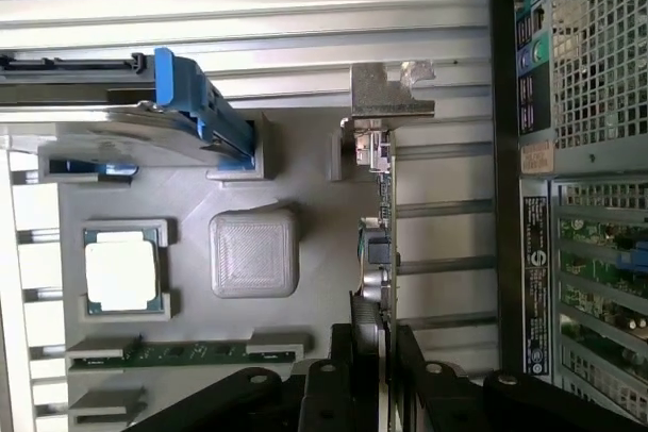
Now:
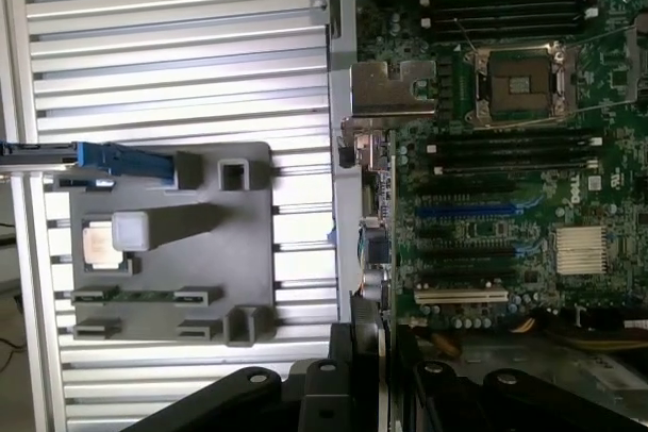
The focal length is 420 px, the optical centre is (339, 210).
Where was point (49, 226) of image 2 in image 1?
[20, 240]
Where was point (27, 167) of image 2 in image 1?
[23, 112]
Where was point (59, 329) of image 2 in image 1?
[36, 408]
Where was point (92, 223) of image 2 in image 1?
[101, 236]
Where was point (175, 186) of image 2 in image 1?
[257, 172]
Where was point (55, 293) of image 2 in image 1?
[31, 349]
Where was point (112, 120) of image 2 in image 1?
hidden
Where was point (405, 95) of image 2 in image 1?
moved
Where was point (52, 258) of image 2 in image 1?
[26, 292]
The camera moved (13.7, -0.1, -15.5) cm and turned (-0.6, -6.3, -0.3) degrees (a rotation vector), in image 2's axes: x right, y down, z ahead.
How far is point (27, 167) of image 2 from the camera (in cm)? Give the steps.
Same point in image 1: (23, 112)
Lens distortion: small
With the camera's turn undone = (23, 112) rotated by (0.6, 6.3, 0.3) degrees = (90, 113)
Shift in x = 90 − 27 = 63 px
Pixels from centre = 90 − 339 = -249 px
Depth = (focal length × move right − pixels from centre × move ahead) ÷ shift = (420 × 13.7 − (-249) × (-15.5)) ÷ 63 = (5754 − 3859.5) ÷ 63 = 1894.5 ÷ 63 = 30.1 cm
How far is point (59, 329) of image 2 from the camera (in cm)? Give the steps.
Same point in image 1: (36, 408)
Lens distortion: small
With the camera's turn undone = (36, 408) rotated by (0.6, 6.3, 0.3) degrees = (102, 388)
Shift in y = 388 − 329 = 59 px
Pixels from centre = 388 − 210 = 178 px
Depth = (focal length × move down − pixels from centre × move ahead) ÷ shift = (420 × (-0.1) − 178 × (-15.5)) ÷ 59 = (-42 − (-2759)) ÷ 59 = 2717 ÷ 59 = 46.1 cm
